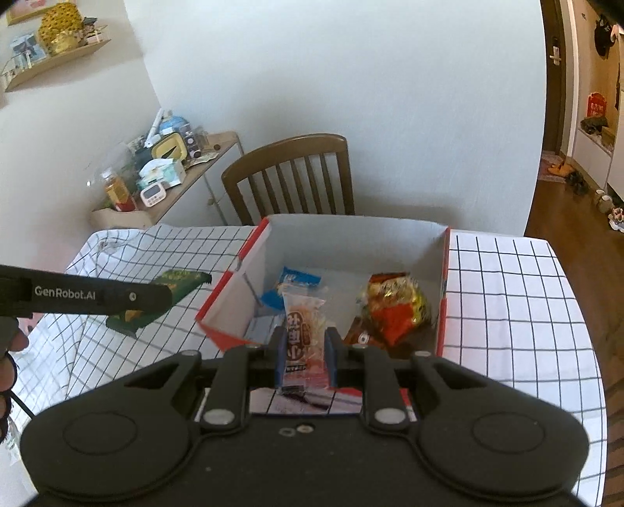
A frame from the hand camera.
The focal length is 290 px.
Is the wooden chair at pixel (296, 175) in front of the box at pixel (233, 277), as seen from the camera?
no
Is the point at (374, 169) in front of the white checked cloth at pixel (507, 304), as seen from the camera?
no
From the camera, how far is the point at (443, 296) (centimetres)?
approx. 29.3 centimetres
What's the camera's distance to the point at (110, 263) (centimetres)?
approx. 67.9 centimetres
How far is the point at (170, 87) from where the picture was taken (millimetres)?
approx. 1027 millimetres
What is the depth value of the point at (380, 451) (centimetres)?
approx. 4.6 centimetres
